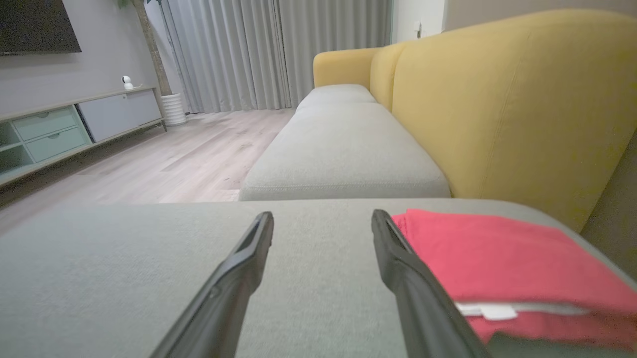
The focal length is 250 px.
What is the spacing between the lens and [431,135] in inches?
31.64

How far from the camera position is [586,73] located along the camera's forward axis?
405mm

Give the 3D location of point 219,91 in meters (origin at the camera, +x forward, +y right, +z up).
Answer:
(3.653, -1.497, 1.610)

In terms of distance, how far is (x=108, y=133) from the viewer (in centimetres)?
209.0

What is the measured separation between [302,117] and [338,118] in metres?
0.203

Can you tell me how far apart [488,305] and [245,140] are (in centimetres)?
232.2

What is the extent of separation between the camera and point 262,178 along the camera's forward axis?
65.1 cm

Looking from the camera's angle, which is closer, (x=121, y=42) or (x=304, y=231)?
(x=304, y=231)

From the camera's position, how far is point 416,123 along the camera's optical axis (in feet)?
3.236

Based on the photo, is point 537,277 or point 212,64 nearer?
point 537,277

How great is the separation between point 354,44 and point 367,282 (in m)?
3.660

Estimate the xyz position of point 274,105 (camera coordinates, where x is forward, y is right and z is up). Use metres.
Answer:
(3.674, -0.667, 1.408)

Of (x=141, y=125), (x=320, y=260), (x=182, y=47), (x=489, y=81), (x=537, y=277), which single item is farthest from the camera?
(x=182, y=47)

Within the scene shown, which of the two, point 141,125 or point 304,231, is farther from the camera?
point 141,125

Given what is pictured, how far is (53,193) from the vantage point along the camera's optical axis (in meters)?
1.528

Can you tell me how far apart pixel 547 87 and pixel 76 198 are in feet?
7.070

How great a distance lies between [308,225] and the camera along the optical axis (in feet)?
1.253

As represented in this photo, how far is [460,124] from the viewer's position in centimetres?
60.5

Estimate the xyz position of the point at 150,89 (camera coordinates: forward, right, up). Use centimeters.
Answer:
(258.9, -181.7, 117.8)

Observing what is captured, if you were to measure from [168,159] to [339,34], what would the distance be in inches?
104.65

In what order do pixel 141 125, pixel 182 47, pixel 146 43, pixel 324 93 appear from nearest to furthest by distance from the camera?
pixel 324 93 → pixel 141 125 → pixel 146 43 → pixel 182 47

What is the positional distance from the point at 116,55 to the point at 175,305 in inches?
134.12

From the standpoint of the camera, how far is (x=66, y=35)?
192.6 centimetres
